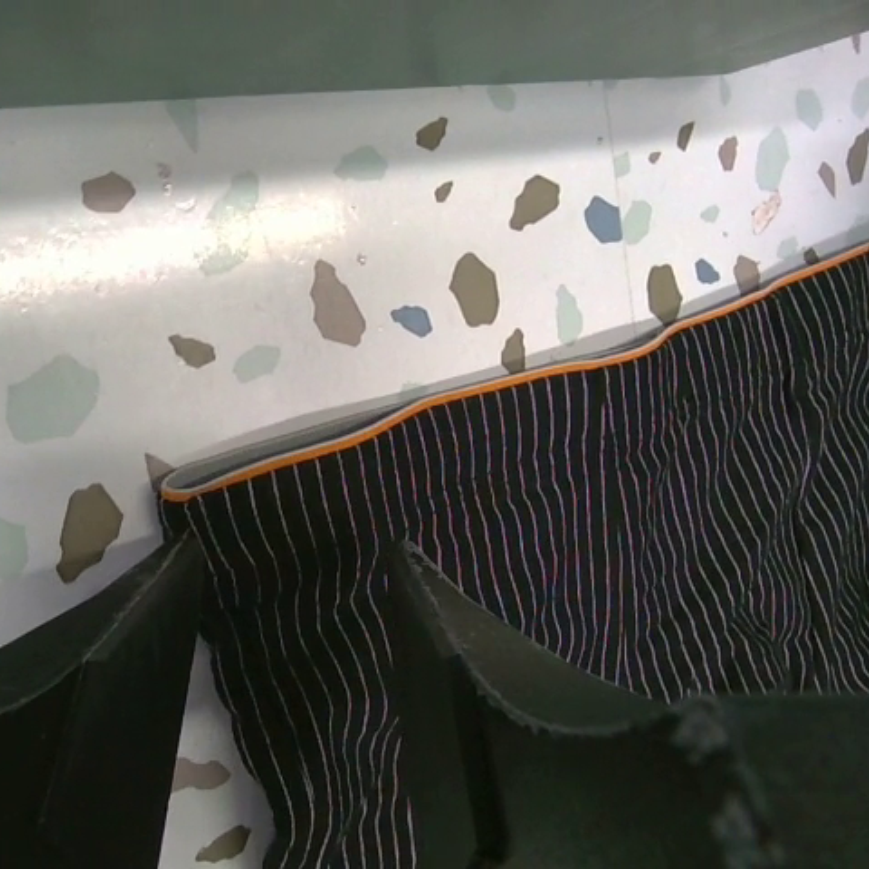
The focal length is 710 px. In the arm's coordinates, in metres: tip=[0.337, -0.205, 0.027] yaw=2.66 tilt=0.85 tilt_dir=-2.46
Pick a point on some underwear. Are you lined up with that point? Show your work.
Underwear: pixel (672, 507)
Spot straight below the gripper: (272, 544)
Gap right in the picture ≈ 0.131 m
Gap up in the picture ≈ 0.000 m
Picture right, in the arm's axes = (cos(yaw), sin(yaw)) = (cos(2.66), sin(2.66)) = (-0.886, 0.463)
Picture up, in the arm's axes = (-sin(yaw), cos(yaw)) = (-0.463, -0.886)
Move = gap right × picture right + gap up × picture up = 0.131 × (-0.886, 0.463) + 0.000 × (-0.463, -0.886) = (-0.116, 0.061) m
Target = tip + move = (0.337, -0.205) + (-0.116, 0.061) = (0.221, -0.144) m
Length of the move = √((-0.116)² + 0.061²) = 0.131 m
Lined up (within 0.02 m)? 0.131 ≥ 0.02, so no
